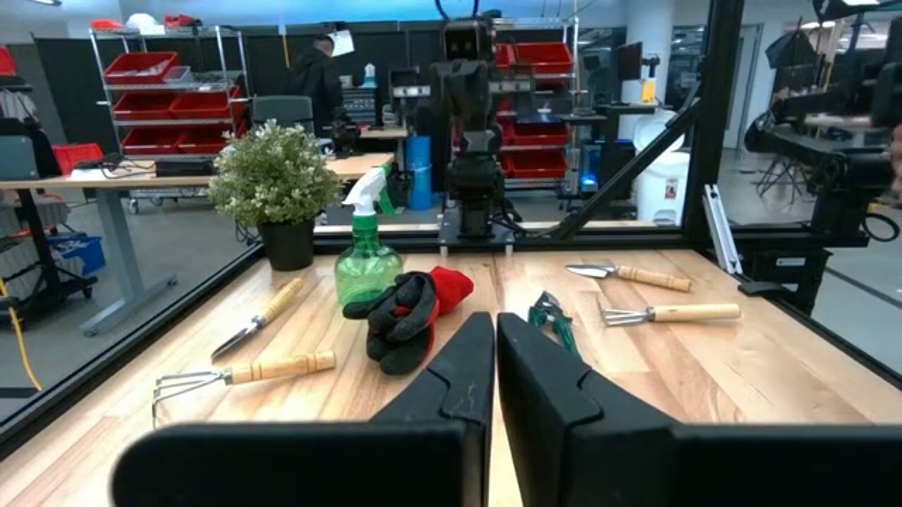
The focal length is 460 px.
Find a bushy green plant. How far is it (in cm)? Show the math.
Pixel: (274, 188)
Edges: (209, 196), (323, 159)
Span in the image = √((323 − 209)² + (196 − 159)²) = 120 px
True span ≈ 16.4 cm
Depth = focal length × true span ÷ span in the image = 460 × 16.4 ÷ 120 = 62.9 cm
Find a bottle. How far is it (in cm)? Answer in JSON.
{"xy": [368, 265], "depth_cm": 52.0}
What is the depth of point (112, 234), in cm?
251.8
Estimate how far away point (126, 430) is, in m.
0.369
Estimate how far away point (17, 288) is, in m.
2.332
